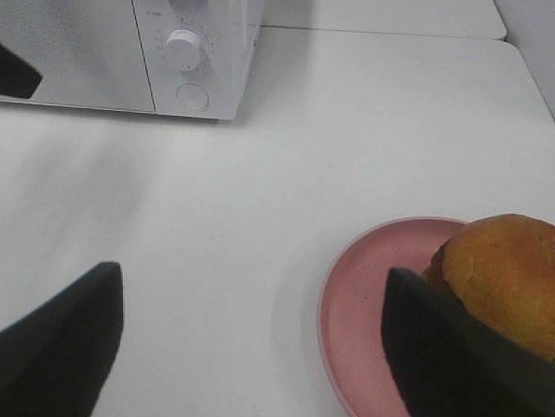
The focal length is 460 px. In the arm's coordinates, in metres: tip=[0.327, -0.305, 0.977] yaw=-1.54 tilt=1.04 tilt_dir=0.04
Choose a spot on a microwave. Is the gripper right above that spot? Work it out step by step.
Microwave: at (152, 41)
Going straight down, the gripper lands: below the picture
Error right in the picture ≈ -0.104 m
Error up in the picture ≈ 0.353 m
Picture right, in the arm's axes = (cos(yaw), sin(yaw)) = (cos(-1.54), sin(-1.54)) = (0.031, -1.000)
Picture up, in the arm's axes = (-sin(yaw), cos(yaw)) = (1.000, 0.031)
Move = error right × picture right + error up × picture up = -0.104 × (0.031, -1.000) + 0.353 × (1.000, 0.031) = (0.350, 0.115) m
Target = tip + move = (0.327, -0.305) + (0.350, 0.115) = (0.677, -0.190) m
Length of the move = √(0.350² + 0.115²) = 0.368 m
Lined up (within 0.02 m)? 0.368 ≥ 0.02, so no
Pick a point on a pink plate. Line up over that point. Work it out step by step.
Pink plate: at (404, 243)
Going straight down, the gripper lands: below the picture
Error right in the picture ≈ 0.125 m
Error up in the picture ≈ 0.161 m
Picture right, in the arm's axes = (cos(yaw), sin(yaw)) = (cos(-1.54), sin(-1.54)) = (0.031, -1.000)
Picture up, in the arm's axes = (-sin(yaw), cos(yaw)) = (1.000, 0.031)
Move = error right × picture right + error up × picture up = 0.125 × (0.031, -1.000) + 0.161 × (1.000, 0.031) = (0.165, -0.120) m
Target = tip + move = (0.327, -0.305) + (0.165, -0.120) = (0.492, -0.425) m
Length of the move = √(0.165² + (-0.120)²) = 0.204 m
Lined up before moving (within 0.02 m)? 0.204 ≥ 0.02, so no
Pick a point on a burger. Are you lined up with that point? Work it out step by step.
Burger: at (495, 267)
Going straight down, the gripper lands: below the picture
Error right in the picture ≈ 0.131 m
Error up in the picture ≈ 0.082 m
Picture right, in the arm's axes = (cos(yaw), sin(yaw)) = (cos(-1.54), sin(-1.54)) = (0.031, -1.000)
Picture up, in the arm's axes = (-sin(yaw), cos(yaw)) = (1.000, 0.031)
Move = error right × picture right + error up × picture up = 0.131 × (0.031, -1.000) + 0.082 × (1.000, 0.031) = (0.086, -0.128) m
Target = tip + move = (0.327, -0.305) + (0.086, -0.128) = (0.413, -0.433) m
Length of the move = √(0.086² + (-0.128)²) = 0.154 m
Lined up (within 0.02 m)? 0.154 ≥ 0.02, so no
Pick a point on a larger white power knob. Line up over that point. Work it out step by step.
Larger white power knob: at (185, 53)
Going straight down, the gripper lands: below the picture
Error right in the picture ≈ -0.070 m
Error up in the picture ≈ 0.333 m
Picture right, in the arm's axes = (cos(yaw), sin(yaw)) = (cos(-1.54), sin(-1.54)) = (0.031, -1.000)
Picture up, in the arm's axes = (-sin(yaw), cos(yaw)) = (1.000, 0.031)
Move = error right × picture right + error up × picture up = -0.070 × (0.031, -1.000) + 0.333 × (1.000, 0.031) = (0.331, 0.080) m
Target = tip + move = (0.327, -0.305) + (0.331, 0.080) = (0.658, -0.225) m
Length of the move = √(0.331² + 0.080²) = 0.341 m
Lined up before moving (within 0.02 m)? 0.341 ≥ 0.02, so no
